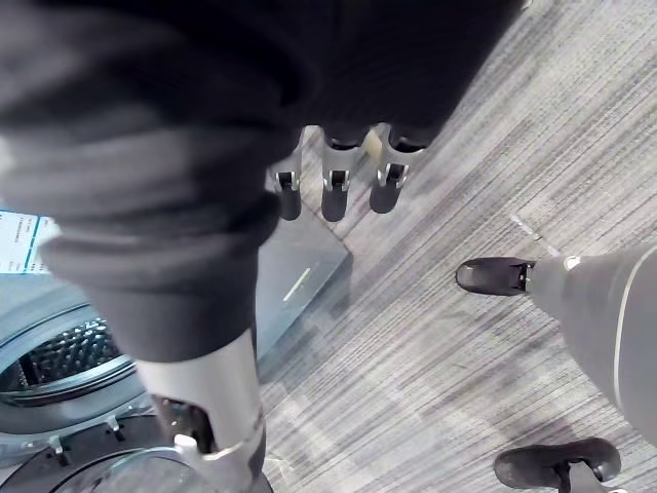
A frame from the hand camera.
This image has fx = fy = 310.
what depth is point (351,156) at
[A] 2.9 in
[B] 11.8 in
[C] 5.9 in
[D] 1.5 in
[C]
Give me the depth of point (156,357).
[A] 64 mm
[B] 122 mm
[A]
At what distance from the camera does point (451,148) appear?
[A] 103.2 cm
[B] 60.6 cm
[B]
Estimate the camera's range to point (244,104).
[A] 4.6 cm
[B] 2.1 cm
[A]
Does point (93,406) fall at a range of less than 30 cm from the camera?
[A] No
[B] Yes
[A]
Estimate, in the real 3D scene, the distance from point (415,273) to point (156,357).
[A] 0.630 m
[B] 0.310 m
[A]
